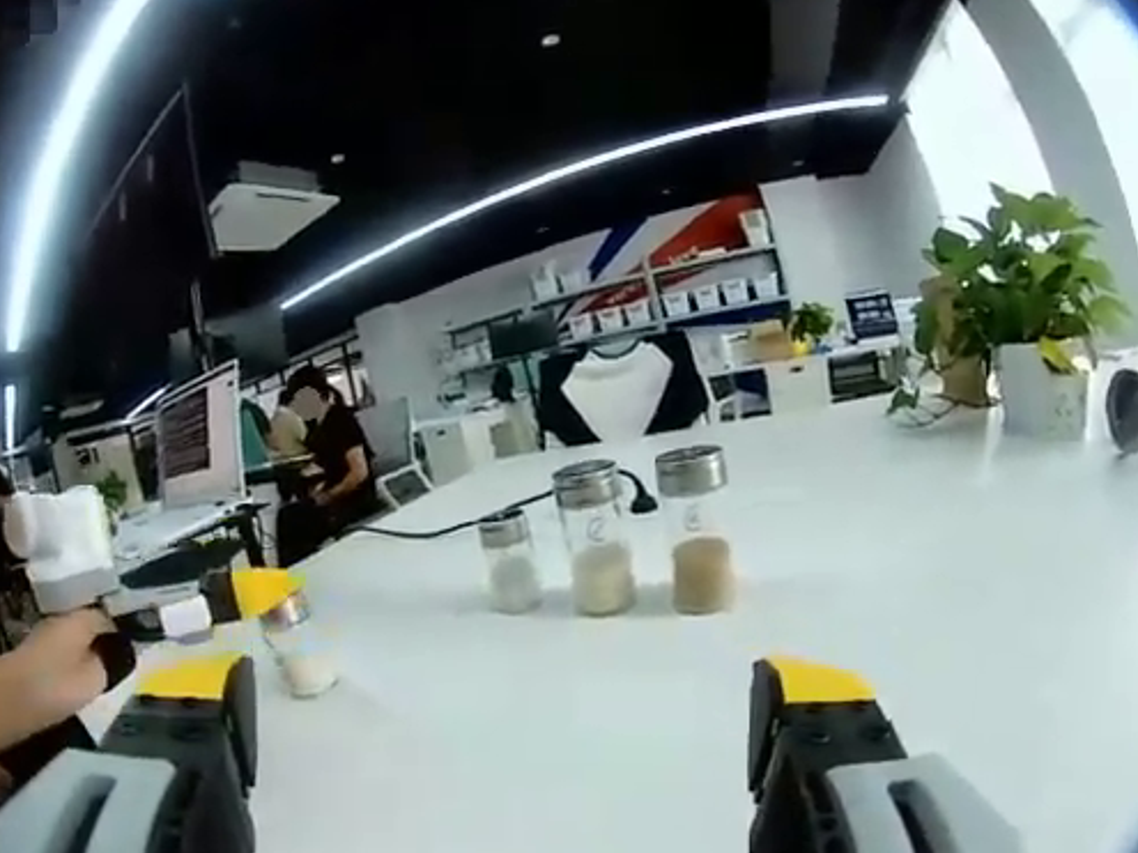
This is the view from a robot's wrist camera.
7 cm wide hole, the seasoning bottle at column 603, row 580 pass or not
yes
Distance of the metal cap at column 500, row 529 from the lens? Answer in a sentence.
The estimated depth of the metal cap at column 500, row 529 from the camera is 41.4 cm.
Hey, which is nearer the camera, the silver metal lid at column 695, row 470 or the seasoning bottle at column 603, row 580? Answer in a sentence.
Between the silver metal lid at column 695, row 470 and the seasoning bottle at column 603, row 580, the one that comes first in depth is the silver metal lid.
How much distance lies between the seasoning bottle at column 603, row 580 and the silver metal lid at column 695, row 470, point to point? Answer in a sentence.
The 3D distance between the seasoning bottle at column 603, row 580 and the silver metal lid at column 695, row 470 comes to 11.8 cm.
